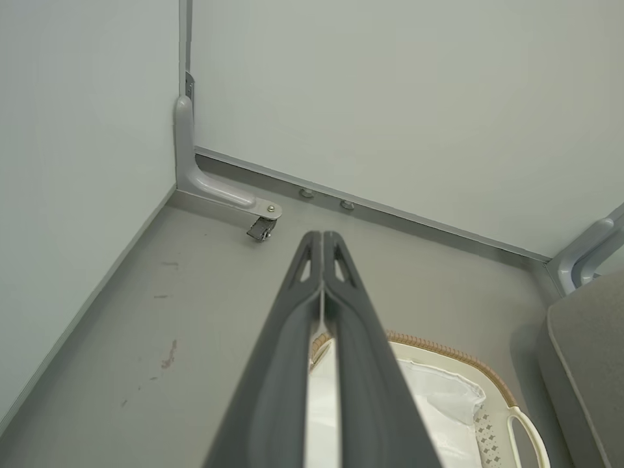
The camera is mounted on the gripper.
How far is the surface at (541, 422) to the basket seen at (455, 355)?
A) 31.6cm B) 47.5cm
=> A
How big is the depth gap between the surface at (247, 205) and the basket seen at (455, 355)?
A) 18.4cm B) 40.0cm
=> A
What's the camera's distance to the surface at (102, 282)?
A) 44.2cm B) 70.7cm
=> A
How far away does the surface at (376, 173) sit from the point where this was shot?
A) 69.8cm B) 49.1cm
=> A
Please determine how far apart the surface at (522, 157) and the surface at (612, 162) are.
A) 18.2cm B) 9.6cm C) 34.6cm
=> A
Range to the surface at (541, 422)?
A) 57.7cm B) 91.1cm C) 36.5cm D) 144.1cm
=> A
If I'm looking through this camera, how far away is the surface at (259, 132)?
A) 145.6cm B) 65.9cm C) 44.3cm D) 97.9cm
=> B
From this vantage point, how far off is the surface at (522, 157)?
A) 62.8cm B) 38.9cm
=> A
